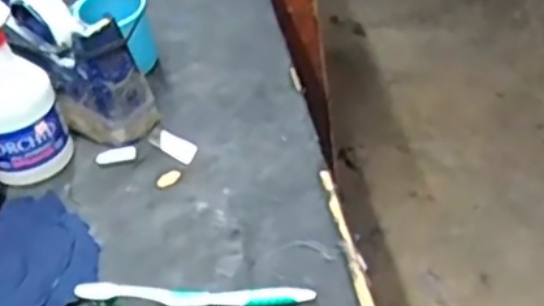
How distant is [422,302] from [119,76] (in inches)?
40.88

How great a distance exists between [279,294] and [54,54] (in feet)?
1.07

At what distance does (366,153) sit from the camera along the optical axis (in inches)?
76.71

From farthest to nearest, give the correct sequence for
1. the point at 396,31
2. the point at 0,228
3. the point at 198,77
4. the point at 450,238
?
the point at 396,31
the point at 450,238
the point at 198,77
the point at 0,228

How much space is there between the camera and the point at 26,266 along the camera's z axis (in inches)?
25.14

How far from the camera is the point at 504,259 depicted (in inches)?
63.75

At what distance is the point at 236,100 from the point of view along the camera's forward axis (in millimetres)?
783

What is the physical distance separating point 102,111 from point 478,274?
1.09 metres

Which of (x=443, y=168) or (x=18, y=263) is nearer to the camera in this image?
(x=18, y=263)

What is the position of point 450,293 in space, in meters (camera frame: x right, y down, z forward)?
(0.363, 0.284, 1.584)

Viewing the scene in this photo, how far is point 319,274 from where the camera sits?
23.48 inches

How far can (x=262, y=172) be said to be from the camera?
698mm

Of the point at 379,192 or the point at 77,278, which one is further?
the point at 379,192

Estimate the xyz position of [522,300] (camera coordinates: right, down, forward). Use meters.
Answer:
(0.498, 0.292, 1.551)

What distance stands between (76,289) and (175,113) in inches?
9.20

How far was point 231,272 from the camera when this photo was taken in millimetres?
613

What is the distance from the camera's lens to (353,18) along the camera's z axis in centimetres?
232.2

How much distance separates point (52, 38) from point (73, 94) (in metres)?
0.06

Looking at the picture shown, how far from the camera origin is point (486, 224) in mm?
1707

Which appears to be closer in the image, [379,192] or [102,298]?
[102,298]

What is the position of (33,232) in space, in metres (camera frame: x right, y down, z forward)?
(-0.203, 0.067, 0.667)

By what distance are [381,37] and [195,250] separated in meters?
1.81

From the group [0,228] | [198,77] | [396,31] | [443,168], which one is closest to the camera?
[0,228]
